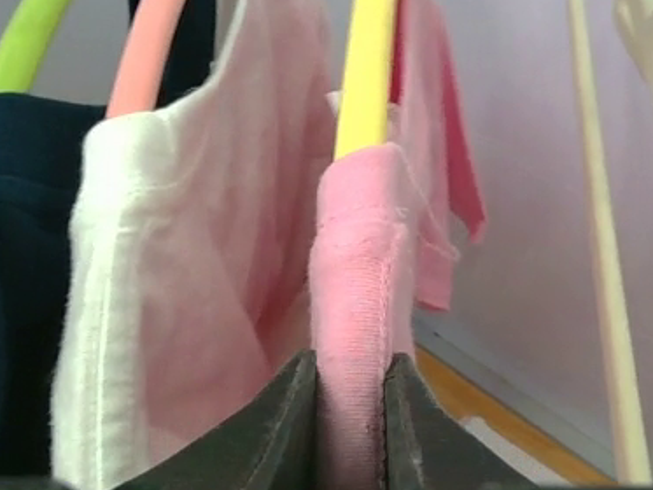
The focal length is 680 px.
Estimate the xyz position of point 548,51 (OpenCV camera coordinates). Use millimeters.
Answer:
(150, -130, 454)

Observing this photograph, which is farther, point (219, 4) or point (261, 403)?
point (219, 4)

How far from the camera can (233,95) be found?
0.727 feet

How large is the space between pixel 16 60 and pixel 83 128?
0.075 ft

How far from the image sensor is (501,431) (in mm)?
601

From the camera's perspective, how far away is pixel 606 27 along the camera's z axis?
0.415 meters

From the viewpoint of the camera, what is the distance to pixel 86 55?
68.0 cm

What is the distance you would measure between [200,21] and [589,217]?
1.181 feet

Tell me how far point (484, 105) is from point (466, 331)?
0.815 ft

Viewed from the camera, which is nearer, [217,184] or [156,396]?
[156,396]

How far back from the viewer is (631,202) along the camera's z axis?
0.464 meters

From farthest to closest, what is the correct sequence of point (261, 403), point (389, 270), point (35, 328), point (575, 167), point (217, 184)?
1. point (575, 167)
2. point (217, 184)
3. point (35, 328)
4. point (389, 270)
5. point (261, 403)

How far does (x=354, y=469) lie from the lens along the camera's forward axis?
0.377 feet

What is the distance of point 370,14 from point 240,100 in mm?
59

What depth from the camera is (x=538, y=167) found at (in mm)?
510

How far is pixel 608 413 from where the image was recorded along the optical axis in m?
0.574

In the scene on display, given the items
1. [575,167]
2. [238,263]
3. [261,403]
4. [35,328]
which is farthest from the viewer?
[575,167]

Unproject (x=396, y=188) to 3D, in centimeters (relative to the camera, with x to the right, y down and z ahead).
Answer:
(1.5, -1.2, 14.7)

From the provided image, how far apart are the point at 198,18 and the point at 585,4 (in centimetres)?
28.9

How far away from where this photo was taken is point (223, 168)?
8.38 inches

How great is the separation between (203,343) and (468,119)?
15.55 inches

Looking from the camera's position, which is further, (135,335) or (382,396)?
(135,335)

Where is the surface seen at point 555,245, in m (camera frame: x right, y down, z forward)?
(0.184, 0.001, 0.534)
